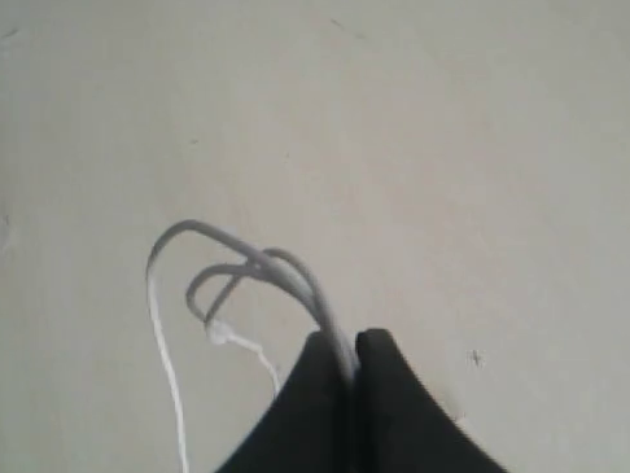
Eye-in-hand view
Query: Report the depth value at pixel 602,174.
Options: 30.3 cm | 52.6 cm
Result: 52.6 cm
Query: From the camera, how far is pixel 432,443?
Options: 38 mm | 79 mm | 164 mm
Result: 79 mm
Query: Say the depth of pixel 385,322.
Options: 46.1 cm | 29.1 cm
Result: 46.1 cm
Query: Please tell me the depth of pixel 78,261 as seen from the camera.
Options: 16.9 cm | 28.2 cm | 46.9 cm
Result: 46.9 cm
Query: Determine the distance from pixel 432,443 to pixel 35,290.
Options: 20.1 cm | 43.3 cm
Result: 43.3 cm
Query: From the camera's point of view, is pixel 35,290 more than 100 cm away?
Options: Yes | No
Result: No
